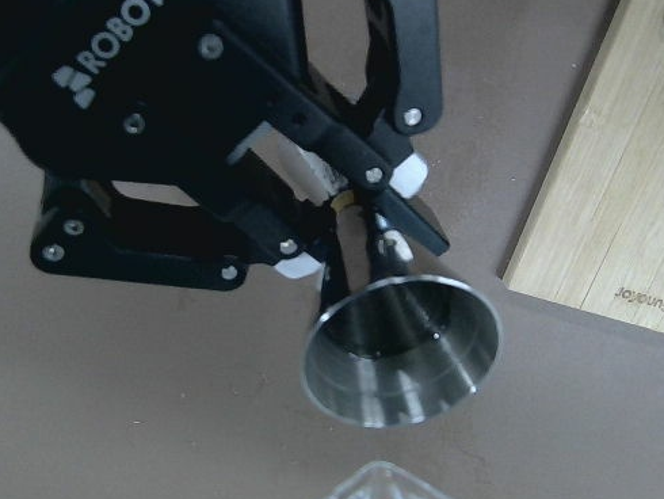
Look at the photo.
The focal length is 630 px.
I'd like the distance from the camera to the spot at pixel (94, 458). 0.596 metres
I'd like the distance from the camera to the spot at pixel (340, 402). 0.157 metres
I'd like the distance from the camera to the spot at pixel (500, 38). 0.456 metres
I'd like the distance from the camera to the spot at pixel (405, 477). 0.594 metres
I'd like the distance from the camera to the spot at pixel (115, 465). 0.598 metres
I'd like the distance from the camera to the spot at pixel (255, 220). 0.174 metres
